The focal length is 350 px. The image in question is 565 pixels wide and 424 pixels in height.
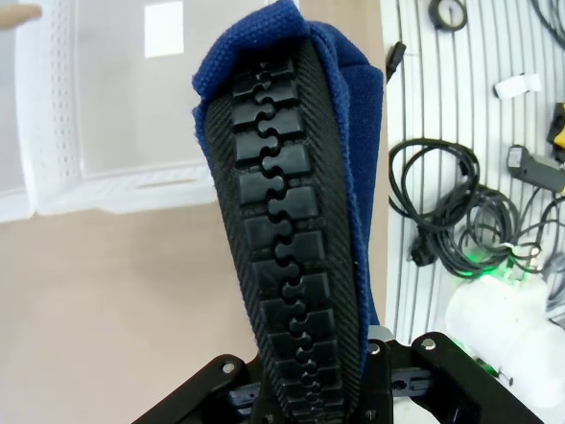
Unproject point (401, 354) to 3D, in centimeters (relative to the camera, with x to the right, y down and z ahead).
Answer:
(3.9, 4.7, 10.3)

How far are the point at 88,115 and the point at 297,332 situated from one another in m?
0.30

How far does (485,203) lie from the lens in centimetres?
46.7

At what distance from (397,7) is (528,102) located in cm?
27.9

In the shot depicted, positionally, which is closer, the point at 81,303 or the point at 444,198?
the point at 81,303

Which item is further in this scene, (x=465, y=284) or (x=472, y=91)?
(x=465, y=284)

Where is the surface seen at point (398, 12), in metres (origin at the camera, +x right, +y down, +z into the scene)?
(0.161, -0.280, 0.414)

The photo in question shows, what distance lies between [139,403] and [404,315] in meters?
0.42

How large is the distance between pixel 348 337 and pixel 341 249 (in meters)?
0.02

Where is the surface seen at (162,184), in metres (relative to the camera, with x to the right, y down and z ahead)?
(-0.090, -0.021, 0.250)

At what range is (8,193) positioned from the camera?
0.911 ft

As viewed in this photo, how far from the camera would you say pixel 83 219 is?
0.987 ft

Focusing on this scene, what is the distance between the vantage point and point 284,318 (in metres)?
0.07

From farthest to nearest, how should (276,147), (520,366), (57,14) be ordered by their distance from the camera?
1. (520,366)
2. (57,14)
3. (276,147)

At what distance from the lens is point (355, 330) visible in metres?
0.07

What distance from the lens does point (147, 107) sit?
28.3 cm

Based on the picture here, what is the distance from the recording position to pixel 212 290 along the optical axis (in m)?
0.33

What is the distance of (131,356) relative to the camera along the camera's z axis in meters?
0.34

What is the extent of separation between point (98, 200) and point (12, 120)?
164mm

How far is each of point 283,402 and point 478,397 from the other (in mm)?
52

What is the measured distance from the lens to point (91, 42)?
260mm

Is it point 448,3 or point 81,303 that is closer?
point 81,303

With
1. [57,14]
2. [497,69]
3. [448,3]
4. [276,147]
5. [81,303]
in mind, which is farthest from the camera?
[497,69]
